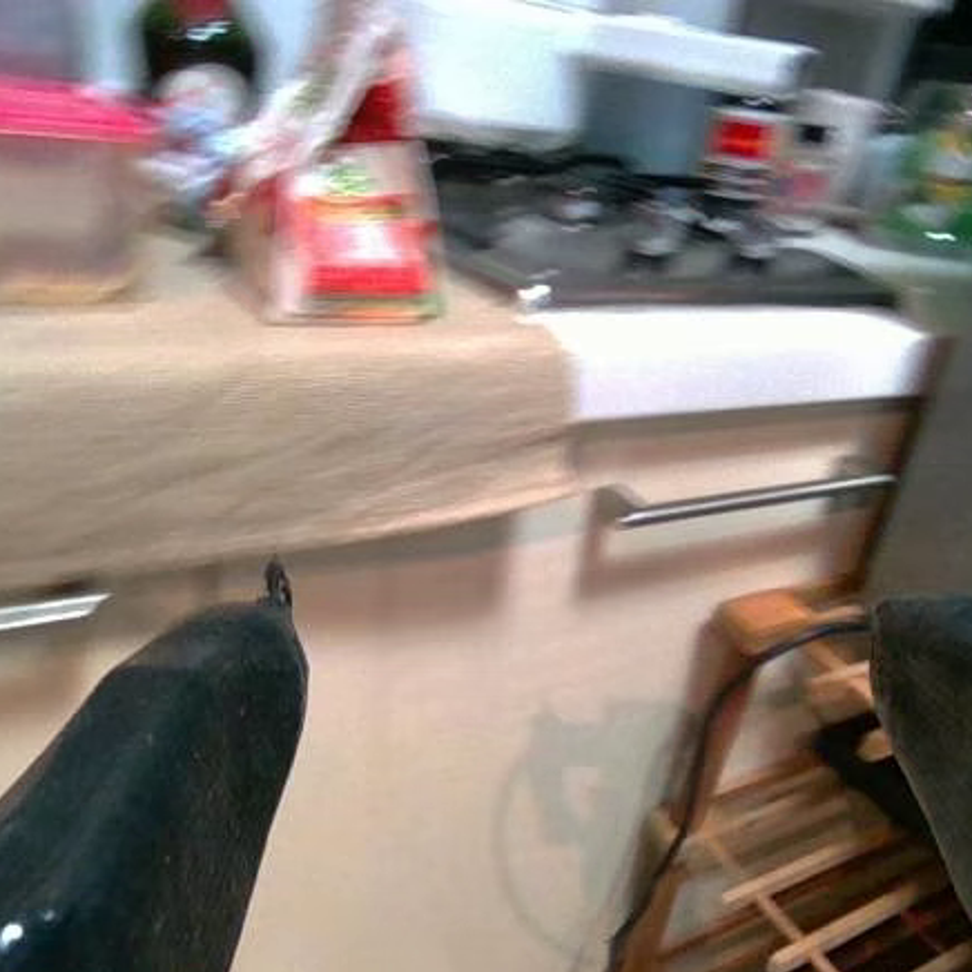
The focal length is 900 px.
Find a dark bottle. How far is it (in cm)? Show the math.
Pixel: (199, 50)
Edge pixels: (146, 57), (257, 57)
Apparent span = 257 - 146 = 111 px
Actual span: about 8.1 cm
Depth = focal length * actual span / apparent span = 900 * 8.1 / 111 = 65.7 cm
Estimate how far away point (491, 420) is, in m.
0.371
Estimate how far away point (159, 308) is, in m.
0.347
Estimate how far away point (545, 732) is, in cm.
53.5
